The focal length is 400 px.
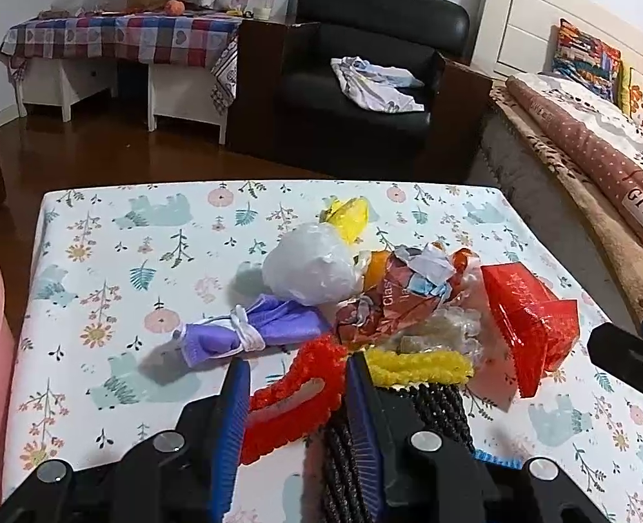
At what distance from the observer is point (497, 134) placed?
3.779ft

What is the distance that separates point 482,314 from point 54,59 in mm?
2028

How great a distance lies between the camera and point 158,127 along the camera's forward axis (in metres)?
1.637

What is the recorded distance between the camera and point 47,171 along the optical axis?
3.997ft

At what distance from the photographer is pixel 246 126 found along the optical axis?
1442mm

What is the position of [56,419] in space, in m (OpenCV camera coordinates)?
(-0.141, 0.085, 0.167)

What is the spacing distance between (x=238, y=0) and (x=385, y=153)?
108.7 cm

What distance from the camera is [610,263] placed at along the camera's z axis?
48.8cm

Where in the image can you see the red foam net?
[292, 408]

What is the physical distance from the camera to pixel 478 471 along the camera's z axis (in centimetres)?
6.6

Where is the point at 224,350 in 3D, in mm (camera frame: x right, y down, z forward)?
(-52, 48, 209)

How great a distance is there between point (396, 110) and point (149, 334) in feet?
4.029

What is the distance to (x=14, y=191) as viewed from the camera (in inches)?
42.80

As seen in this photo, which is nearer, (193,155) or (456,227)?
(456,227)

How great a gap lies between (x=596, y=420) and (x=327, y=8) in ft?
6.030

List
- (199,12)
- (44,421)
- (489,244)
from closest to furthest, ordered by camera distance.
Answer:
(44,421), (489,244), (199,12)

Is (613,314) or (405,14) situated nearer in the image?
(613,314)

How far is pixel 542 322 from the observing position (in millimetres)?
225
